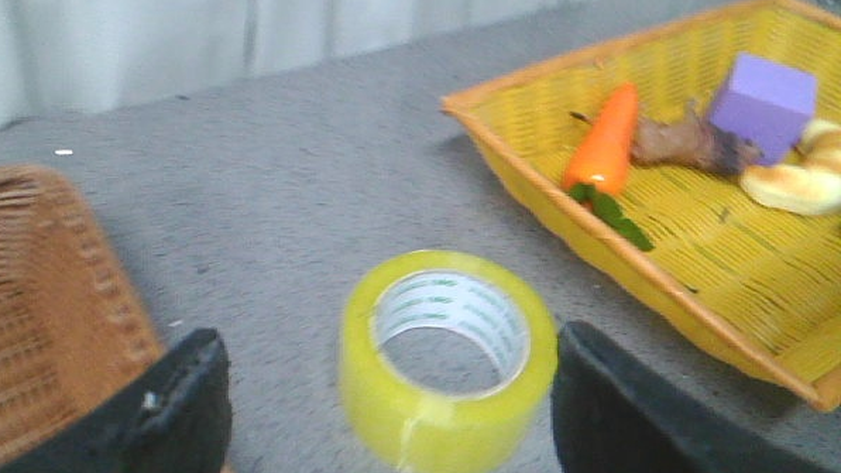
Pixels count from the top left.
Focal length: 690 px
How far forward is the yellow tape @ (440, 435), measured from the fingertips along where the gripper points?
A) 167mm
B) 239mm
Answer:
A
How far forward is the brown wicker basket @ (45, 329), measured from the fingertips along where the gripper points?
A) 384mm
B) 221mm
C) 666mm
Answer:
B
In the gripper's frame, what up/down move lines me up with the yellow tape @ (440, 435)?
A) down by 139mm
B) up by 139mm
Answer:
A
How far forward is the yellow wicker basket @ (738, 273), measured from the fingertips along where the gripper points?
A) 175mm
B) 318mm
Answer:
B
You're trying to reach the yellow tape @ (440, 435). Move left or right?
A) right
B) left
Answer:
A
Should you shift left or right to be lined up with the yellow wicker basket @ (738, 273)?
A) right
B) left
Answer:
A
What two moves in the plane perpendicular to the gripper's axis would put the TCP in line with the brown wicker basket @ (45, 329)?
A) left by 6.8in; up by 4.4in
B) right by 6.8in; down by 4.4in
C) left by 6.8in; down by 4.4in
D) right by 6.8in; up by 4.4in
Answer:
C
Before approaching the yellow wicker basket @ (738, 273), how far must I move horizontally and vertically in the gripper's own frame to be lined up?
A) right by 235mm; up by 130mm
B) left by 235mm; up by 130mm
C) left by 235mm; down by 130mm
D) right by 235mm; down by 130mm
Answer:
D
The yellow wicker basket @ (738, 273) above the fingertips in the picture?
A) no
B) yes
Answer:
B
